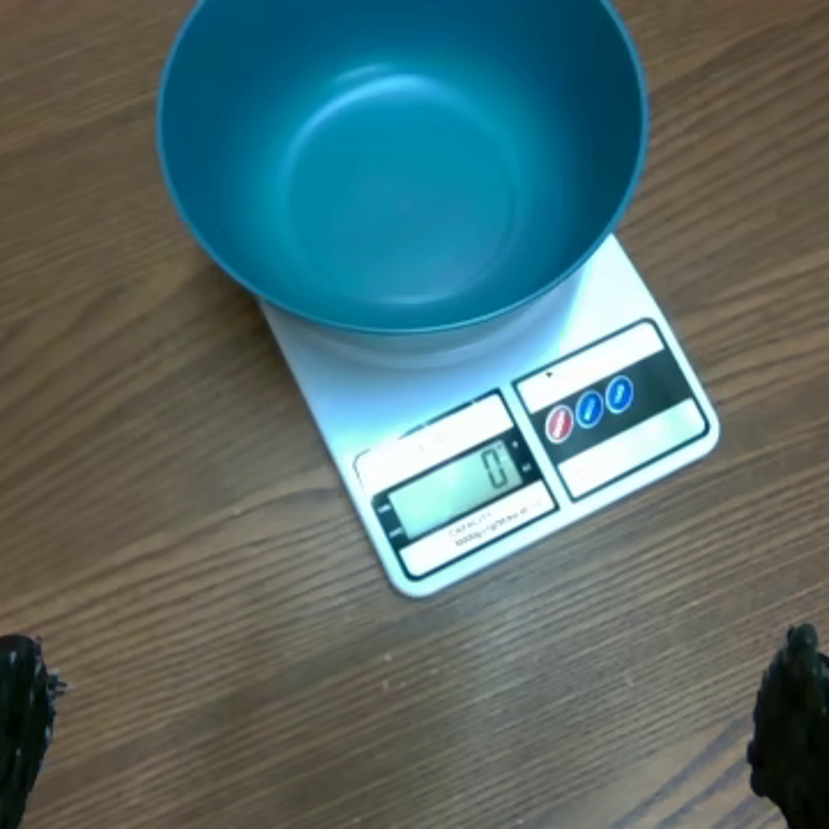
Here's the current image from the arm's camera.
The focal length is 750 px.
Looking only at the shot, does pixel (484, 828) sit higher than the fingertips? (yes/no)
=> No
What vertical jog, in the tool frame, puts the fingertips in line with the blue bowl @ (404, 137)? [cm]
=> 3.8 cm up
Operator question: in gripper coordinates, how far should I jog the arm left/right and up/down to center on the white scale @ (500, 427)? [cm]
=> 3.6 cm right and 6.9 cm down
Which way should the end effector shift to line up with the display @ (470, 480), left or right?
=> Right
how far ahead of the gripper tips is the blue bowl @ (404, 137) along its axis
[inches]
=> ~10.7 in
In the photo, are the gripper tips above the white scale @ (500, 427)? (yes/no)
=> No
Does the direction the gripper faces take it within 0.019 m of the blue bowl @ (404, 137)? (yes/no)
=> No
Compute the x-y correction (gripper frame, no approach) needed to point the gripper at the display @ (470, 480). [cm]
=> 2.3 cm right and 8.6 cm down
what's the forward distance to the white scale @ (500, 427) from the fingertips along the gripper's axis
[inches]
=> ~8.1 in
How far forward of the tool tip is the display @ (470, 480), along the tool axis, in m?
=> ~0.193 m
